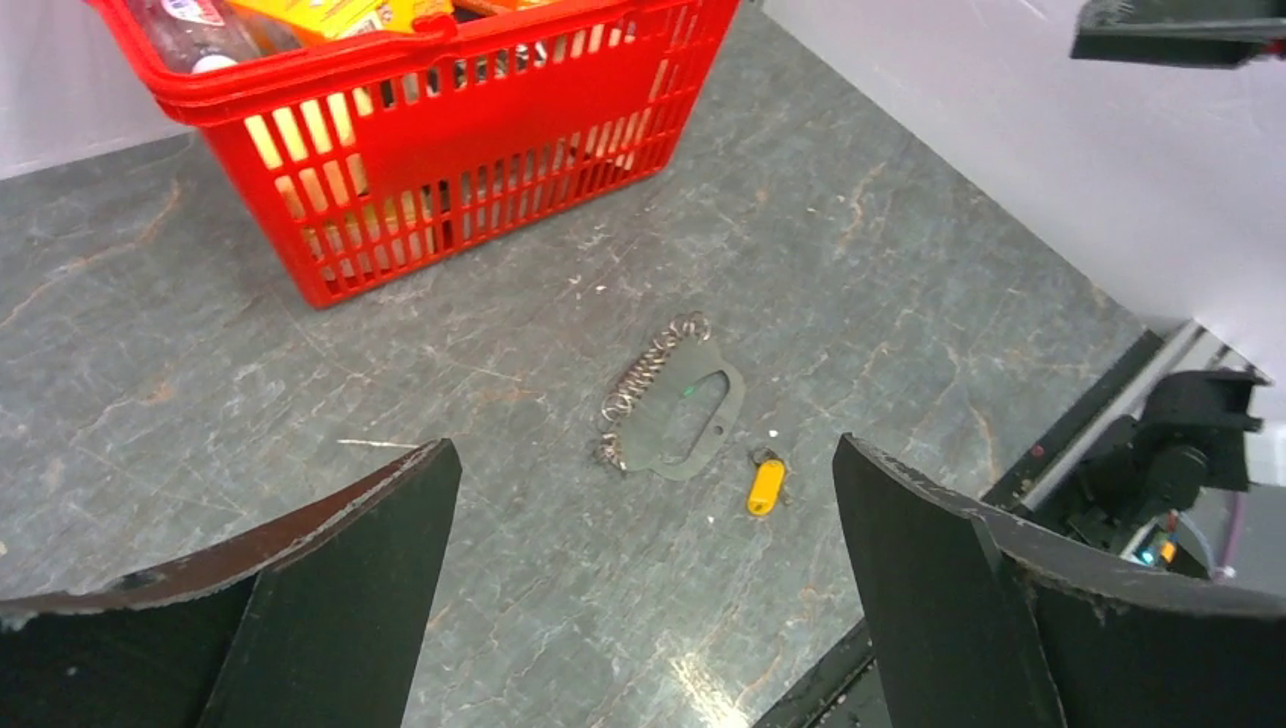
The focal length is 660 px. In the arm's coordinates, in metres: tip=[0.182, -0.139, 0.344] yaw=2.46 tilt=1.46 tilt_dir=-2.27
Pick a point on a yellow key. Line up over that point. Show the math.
Yellow key: pixel (769, 473)
Where the gripper would land: (563, 671)
Error right in the image ≈ 0.154 m
Error up in the image ≈ 0.147 m
Image right, in the arm's axes = (cos(yaw), sin(yaw)) = (cos(2.46), sin(2.46)) = (-0.777, 0.630)
Image up, in the arm's axes = (-sin(yaw), cos(yaw)) = (-0.630, -0.777)
Move = error right · image right + error up · image up = 0.154 · (-0.777, 0.630) + 0.147 · (-0.630, -0.777) = (-0.212, -0.017) m
New position = tip + move = (0.182, -0.139) + (-0.212, -0.017) = (-0.030, -0.156) m
Length of the move = √((-0.212)² + (-0.017)²) = 0.213 m
Already lined up (within 0.02 m)? 0.213 ≥ 0.02, so no
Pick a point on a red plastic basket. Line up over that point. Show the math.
Red plastic basket: pixel (404, 144)
Where the gripper would land: (563, 671)
Error right in the image ≈ -0.137 m
Error up in the image ≈ 0.300 m
Image right, in the arm's axes = (cos(yaw), sin(yaw)) = (cos(2.46), sin(2.46)) = (-0.777, 0.630)
Image up, in the arm's axes = (-sin(yaw), cos(yaw)) = (-0.630, -0.777)
Move = error right · image right + error up · image up = -0.137 · (-0.777, 0.630) + 0.300 · (-0.630, -0.777) = (-0.083, -0.319) m
New position = tip + move = (0.182, -0.139) + (-0.083, -0.319) = (0.099, -0.458) m
Length of the move = √((-0.083)² + (-0.319)²) = 0.330 m
Already lined up (within 0.02 m)? 0.330 ≥ 0.02, so no
